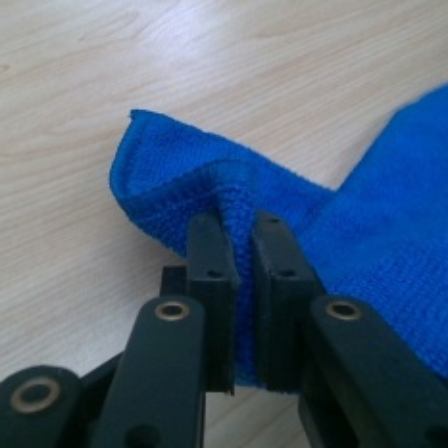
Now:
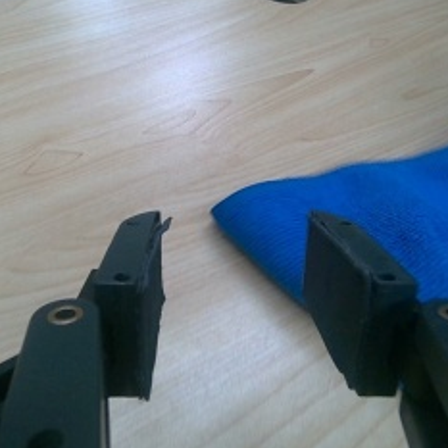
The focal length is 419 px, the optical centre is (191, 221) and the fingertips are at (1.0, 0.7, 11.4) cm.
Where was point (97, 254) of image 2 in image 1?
[19, 171]
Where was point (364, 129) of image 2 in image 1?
[332, 21]
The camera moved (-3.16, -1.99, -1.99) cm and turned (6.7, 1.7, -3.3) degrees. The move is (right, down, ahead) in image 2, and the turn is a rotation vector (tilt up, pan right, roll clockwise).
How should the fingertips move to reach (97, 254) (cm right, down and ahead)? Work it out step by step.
Same point in image 1: (19, 171)
Lens distortion: small
With the camera's turn undone = (19, 171) rotated by (-6.7, -1.7, 3.3) degrees = (8, 210)
Shift in x = 8 - 97 = -89 px
Pixels from centre = 8 - 191 = -183 px
Depth = (focal length * move right - pixels from centre * move ahead) / shift = (419 * (-3.16) - (-183) * (-1.99)) / (-89) = (-1324.04 - 364.17) / (-89) = -1688.21 / (-89) = 19.0 cm
Right of the camera = (x - centre x) * depth / focal length = (97 - 191) * 19.0 / 419 = -4.3 cm
Down from the camera = (y - centre y) * depth / focal length = (254 - 221) * 19.0 / 419 = 1.5 cm
From the fingertips = (right, down, depth) - fingertips = (-4.3, 1.5, 19.0) - (1.0, 0.7, 11.4) = (-5.3, 0.8, 7.6) cm
If I closed now, would that point be between the fingertips? no
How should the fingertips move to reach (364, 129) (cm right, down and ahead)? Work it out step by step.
Same point in image 1: (332, 21)
Lens distortion: small
With the camera's turn undone = (332, 21) rotated by (-6.7, -1.7, 3.3) degrees = (322, 87)
Shift in x = 322 - 364 = -42 px
Pixels from centre = 322 - 191 = 131 px
Depth = (focal length * move right - pixels from centre * move ahead) / shift = (419 * (-3.16) - 131 * (-1.99)) / (-42) = (-1324.04 - (-260.69)) / (-42) = -1063.35 / (-42) = 25.3 cm
Right of the camera = (x - centre x) * depth / focal length = (364 - 191) * 25.3 / 419 = 10.4 cm
Down from the camera = (y - centre y) * depth / focal length = (129 - 221) * 25.3 / 419 = -5.6 cm
From the fingertips = (right, down, depth) - fingertips = (10.4, -5.6, 25.3) - (1.0, 0.7, 11.4) = (9.4, -6.3, 13.9) cm
If I closed now, would that point be between the fingertips? no
